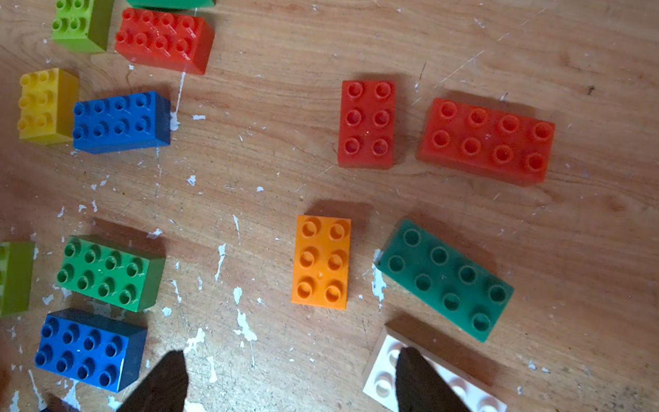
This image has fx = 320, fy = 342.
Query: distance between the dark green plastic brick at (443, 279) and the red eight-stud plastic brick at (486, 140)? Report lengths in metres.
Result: 0.076m.
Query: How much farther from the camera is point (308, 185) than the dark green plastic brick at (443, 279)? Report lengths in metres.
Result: 0.030m.
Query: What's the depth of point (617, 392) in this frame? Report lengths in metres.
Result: 0.191m.
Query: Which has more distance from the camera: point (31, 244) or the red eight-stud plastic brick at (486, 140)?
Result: Point (31, 244).
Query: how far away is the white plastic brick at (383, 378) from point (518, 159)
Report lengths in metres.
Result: 0.132m.
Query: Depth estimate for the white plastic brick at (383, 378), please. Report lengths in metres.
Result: 0.178m.
